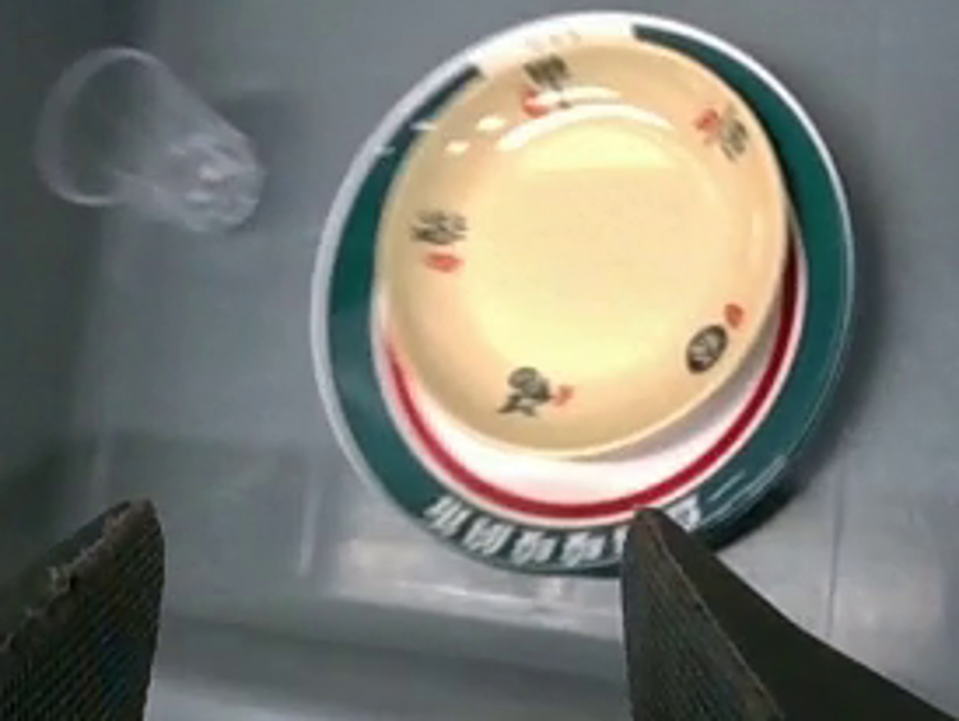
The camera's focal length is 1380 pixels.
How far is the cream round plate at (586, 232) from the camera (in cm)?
48.5
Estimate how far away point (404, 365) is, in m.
0.511
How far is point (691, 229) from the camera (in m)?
0.474
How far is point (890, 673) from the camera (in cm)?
43.6
